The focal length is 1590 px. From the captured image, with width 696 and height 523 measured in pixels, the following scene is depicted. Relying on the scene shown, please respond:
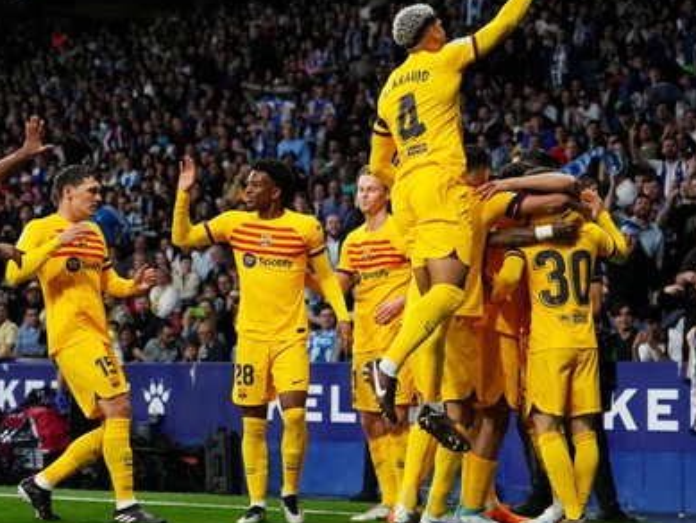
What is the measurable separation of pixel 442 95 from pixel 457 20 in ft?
54.1

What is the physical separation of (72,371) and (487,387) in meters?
3.05

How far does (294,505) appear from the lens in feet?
36.9

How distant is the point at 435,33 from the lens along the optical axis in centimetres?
1016

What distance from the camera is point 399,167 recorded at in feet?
33.2

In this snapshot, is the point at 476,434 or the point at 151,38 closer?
the point at 476,434

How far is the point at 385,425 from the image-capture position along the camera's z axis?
40.6 ft

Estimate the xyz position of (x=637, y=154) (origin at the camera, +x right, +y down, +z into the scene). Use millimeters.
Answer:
(3508, -1288, 19152)

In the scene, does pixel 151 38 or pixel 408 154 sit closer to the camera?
pixel 408 154

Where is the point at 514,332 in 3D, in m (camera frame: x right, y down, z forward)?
(1.14, 0.48, 10.85)

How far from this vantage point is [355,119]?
25408 millimetres

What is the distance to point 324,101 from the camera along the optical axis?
26.7 m

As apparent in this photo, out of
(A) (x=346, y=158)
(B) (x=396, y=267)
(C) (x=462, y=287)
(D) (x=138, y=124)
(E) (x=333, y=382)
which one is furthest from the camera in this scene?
(D) (x=138, y=124)

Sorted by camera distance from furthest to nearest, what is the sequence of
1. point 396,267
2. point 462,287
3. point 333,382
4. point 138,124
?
point 138,124, point 333,382, point 396,267, point 462,287

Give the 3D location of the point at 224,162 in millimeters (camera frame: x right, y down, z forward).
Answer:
(-2016, -1622, 25992)

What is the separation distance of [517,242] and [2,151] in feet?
79.5

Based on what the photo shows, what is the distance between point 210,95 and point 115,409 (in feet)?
62.9

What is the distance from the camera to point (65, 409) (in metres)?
19.4

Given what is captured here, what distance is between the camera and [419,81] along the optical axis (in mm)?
10000

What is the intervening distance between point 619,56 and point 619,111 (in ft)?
5.95

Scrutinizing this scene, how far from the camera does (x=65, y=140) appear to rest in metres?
31.3

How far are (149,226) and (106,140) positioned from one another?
5.45 metres

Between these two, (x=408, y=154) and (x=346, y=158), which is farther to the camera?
(x=346, y=158)
